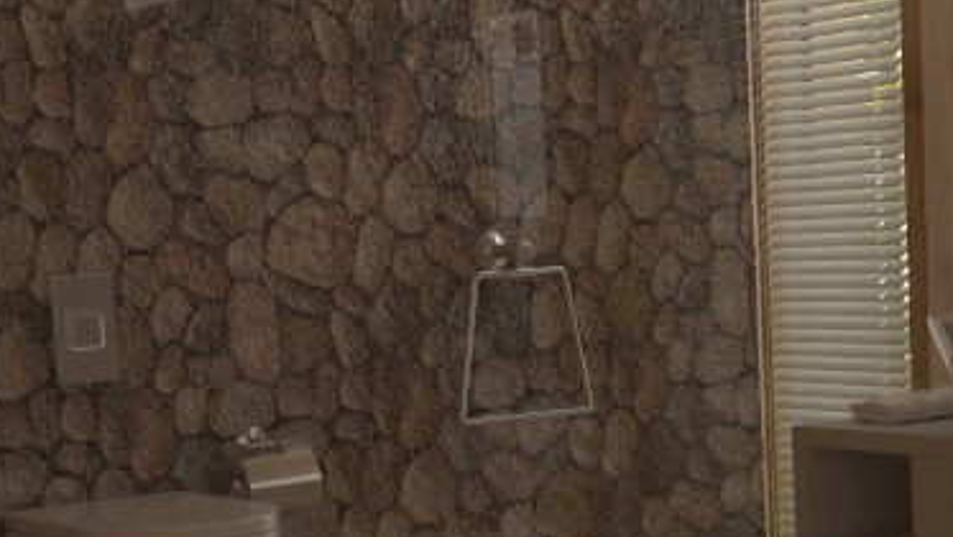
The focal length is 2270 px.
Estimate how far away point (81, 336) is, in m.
4.210
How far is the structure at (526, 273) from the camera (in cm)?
467.2
